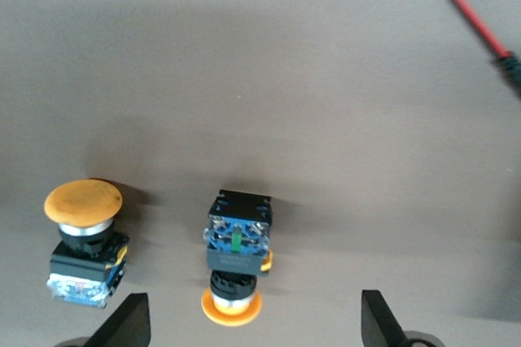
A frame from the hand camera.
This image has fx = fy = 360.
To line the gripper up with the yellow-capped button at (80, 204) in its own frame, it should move 10.1 cm left and 3.7 cm up.
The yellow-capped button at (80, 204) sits 11.3 cm from the gripper's fingertips.
